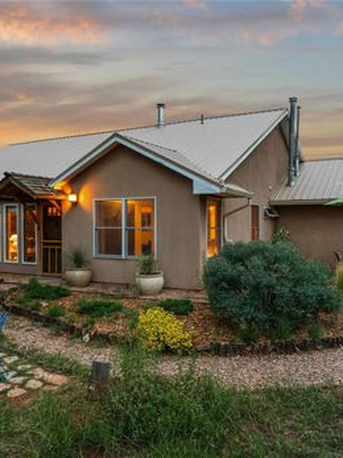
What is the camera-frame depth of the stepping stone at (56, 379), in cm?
480.7
